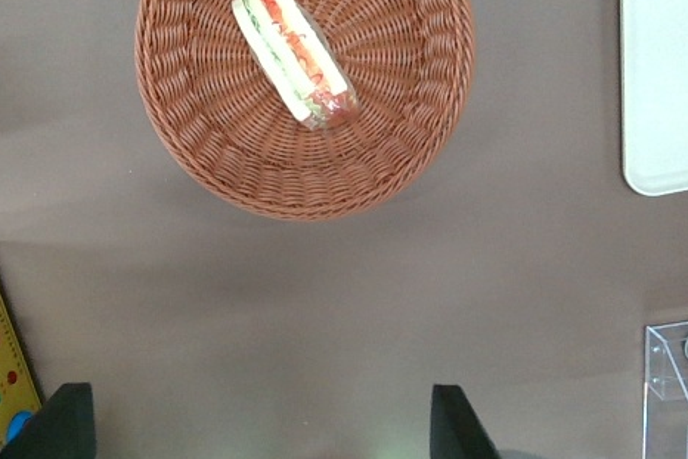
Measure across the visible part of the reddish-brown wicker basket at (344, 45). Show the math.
Actual size ≈ 28.7 cm
Edge pixels: (136, 45), (473, 45)
Size in the image = 473 − 136 = 337 px
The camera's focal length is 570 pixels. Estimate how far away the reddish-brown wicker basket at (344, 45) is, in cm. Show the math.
Depth = focal length × actual size / size in the image = 570 × 28.7 / 337 = 48.5 cm
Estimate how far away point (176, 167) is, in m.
0.579
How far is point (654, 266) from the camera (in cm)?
61.7
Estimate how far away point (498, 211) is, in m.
0.597
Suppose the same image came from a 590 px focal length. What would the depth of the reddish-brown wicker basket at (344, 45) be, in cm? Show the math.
Depth = focal length × actual size / size in the image = 590 × 28.7 / 337 = 50.2 cm
